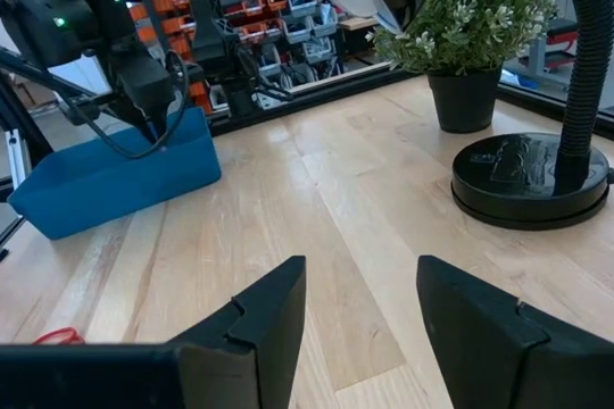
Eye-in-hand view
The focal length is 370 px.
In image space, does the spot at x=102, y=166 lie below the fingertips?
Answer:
No
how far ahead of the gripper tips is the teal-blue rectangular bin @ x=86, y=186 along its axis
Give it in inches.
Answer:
Roughly 12.8 inches
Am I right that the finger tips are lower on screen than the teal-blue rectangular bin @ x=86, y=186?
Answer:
Yes
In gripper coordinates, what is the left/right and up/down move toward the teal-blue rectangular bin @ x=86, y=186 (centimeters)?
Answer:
Left 30.0 centimeters, then down 7.7 centimeters
